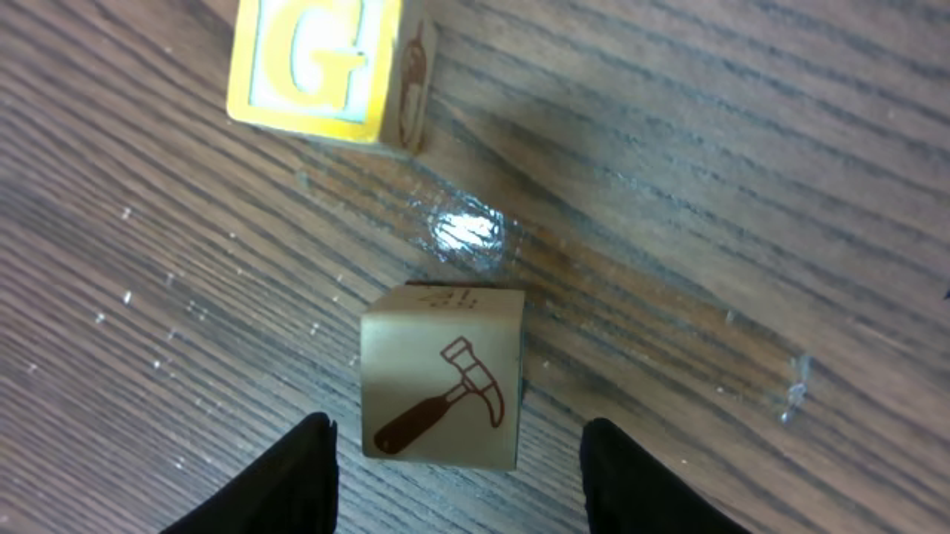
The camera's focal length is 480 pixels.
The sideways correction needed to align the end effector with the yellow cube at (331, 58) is 24 millimetres left.
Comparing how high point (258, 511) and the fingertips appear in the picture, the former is lower.
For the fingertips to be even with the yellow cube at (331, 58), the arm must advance 19 millimetres.
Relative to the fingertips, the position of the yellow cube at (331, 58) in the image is higher.
